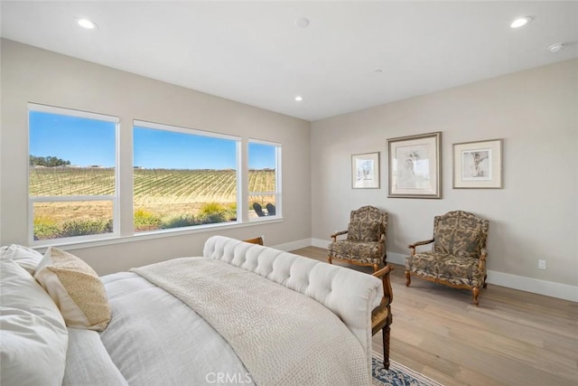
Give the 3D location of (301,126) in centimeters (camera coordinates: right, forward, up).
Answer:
(28, 564, 152)

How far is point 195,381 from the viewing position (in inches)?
37.7

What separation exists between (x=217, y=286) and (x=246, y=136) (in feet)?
11.0

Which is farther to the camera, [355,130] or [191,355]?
[355,130]

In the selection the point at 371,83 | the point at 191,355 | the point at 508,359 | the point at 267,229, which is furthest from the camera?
the point at 267,229

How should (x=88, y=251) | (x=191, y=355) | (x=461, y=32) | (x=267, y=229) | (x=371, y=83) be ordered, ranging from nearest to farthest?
(x=191, y=355), (x=461, y=32), (x=88, y=251), (x=371, y=83), (x=267, y=229)

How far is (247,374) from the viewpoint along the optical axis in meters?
1.01

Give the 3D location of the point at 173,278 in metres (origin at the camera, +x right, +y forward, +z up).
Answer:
(-0.88, 1.88, -0.65)

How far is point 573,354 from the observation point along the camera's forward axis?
2.04 meters

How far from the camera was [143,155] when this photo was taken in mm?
3527

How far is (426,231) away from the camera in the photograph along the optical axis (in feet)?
13.5

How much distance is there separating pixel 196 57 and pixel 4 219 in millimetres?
2599

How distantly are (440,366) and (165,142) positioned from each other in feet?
13.6

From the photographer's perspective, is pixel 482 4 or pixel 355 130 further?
pixel 355 130

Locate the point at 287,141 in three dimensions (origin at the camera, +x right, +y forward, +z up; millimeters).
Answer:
(-29, 5328, 1108)

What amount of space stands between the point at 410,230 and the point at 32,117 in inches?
212

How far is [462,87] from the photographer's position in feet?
12.2

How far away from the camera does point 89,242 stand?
2.94 m

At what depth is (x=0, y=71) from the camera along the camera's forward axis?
97.5 inches

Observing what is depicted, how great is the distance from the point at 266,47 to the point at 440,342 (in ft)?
11.0

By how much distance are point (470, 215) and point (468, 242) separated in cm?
44

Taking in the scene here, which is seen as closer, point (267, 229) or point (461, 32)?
point (461, 32)

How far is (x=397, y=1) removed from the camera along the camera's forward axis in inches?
80.1
